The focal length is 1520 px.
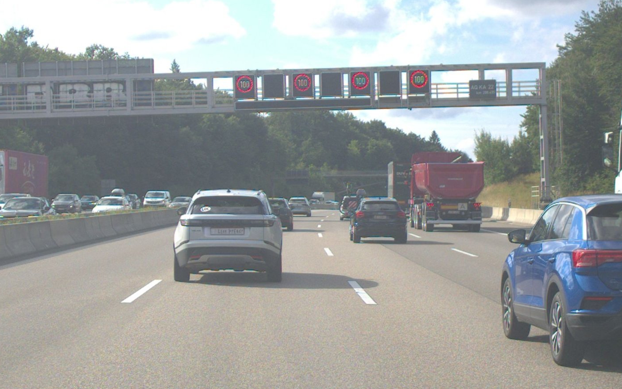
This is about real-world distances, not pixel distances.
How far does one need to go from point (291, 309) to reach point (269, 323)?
217 centimetres

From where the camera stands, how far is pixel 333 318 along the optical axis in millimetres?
19171

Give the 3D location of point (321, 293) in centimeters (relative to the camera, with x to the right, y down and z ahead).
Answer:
(17, 155, 2411)

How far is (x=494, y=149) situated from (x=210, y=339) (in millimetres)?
49744

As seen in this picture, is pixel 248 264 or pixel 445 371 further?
pixel 248 264

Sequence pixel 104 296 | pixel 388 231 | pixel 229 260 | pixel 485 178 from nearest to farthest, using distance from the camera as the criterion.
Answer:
pixel 104 296
pixel 229 260
pixel 388 231
pixel 485 178

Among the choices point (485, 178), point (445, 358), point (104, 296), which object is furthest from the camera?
point (485, 178)

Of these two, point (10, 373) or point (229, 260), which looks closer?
point (10, 373)

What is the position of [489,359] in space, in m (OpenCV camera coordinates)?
(1.68, 1.54, 14.34)

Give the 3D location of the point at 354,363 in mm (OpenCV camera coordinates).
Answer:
(404, 1551, 14067)

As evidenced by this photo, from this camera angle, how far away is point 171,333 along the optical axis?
55.4ft

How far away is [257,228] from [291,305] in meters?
3.69

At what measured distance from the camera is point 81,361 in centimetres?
1395

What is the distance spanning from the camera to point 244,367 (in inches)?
537

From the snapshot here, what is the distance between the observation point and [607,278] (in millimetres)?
12112

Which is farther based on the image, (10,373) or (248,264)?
(248,264)

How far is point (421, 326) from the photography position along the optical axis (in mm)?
17929

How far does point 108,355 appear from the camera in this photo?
14.4 metres

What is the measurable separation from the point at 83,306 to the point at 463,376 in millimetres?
8735

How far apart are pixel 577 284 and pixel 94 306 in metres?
8.98

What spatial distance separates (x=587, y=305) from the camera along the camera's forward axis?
41.4 ft

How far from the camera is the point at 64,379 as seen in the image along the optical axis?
12.5 metres

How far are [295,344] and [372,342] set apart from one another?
88 cm
